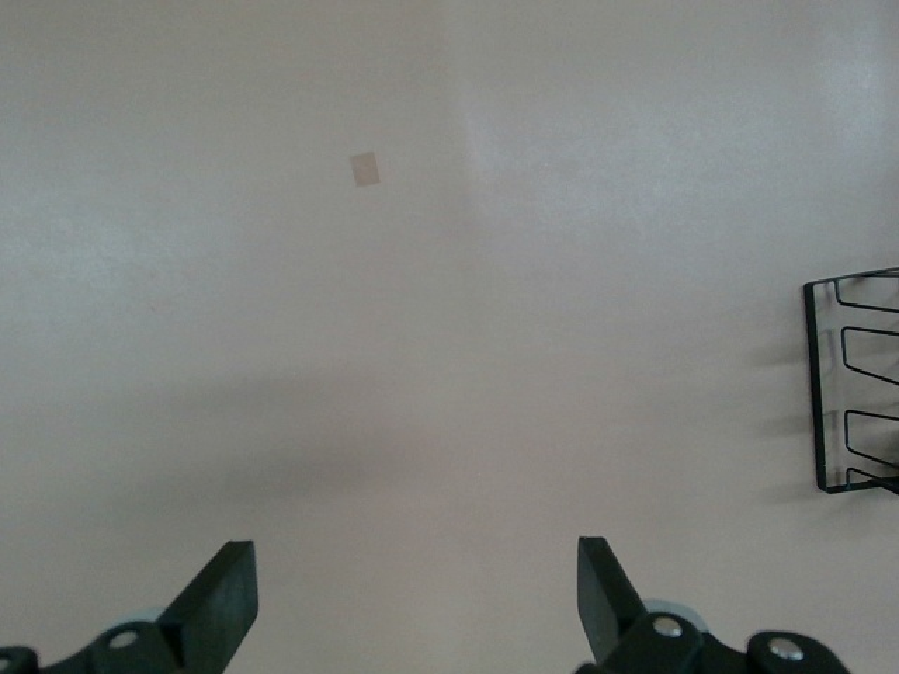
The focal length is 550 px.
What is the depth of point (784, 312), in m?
0.552
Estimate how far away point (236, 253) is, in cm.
53.2
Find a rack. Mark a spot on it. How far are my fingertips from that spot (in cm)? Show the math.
Where the fingertips would meet: at (419, 548), depth ≈ 16.4 cm
Rack: at (850, 309), depth ≈ 55.3 cm
Forward = object depth - fingertip depth = 55.3 - 16.4 = 38.9 cm
Right of the fingertips ≈ 41.7 cm
Down from the fingertips ≈ -9.7 cm
Straight-line distance = sqrt(forward^2 + right^2 + down^2) = sqrt(38.9^2 + 41.7^2 + (-9.7)^2) = 57.8 cm
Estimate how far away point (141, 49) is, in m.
0.506
